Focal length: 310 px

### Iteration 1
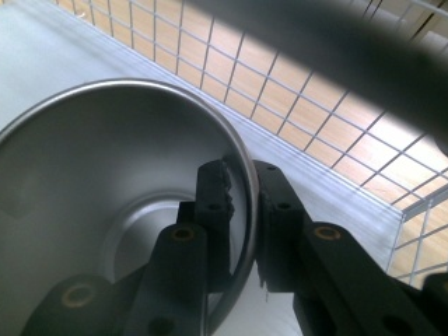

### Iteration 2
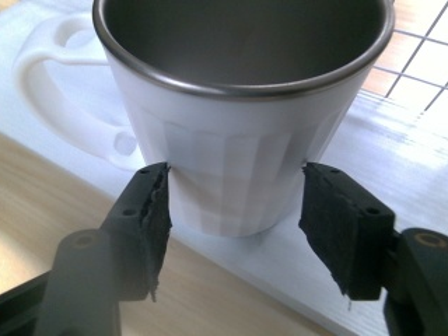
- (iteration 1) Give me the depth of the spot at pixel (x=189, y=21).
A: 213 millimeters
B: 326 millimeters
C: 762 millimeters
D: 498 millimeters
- B
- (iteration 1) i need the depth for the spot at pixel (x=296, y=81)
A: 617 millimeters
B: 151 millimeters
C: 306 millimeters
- C
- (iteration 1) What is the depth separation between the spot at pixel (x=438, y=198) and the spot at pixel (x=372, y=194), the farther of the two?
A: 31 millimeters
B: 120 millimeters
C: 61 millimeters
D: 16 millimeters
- A
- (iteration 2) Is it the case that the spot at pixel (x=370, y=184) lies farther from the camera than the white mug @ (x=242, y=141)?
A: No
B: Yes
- B
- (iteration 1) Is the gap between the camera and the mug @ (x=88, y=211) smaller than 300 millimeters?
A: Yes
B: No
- A
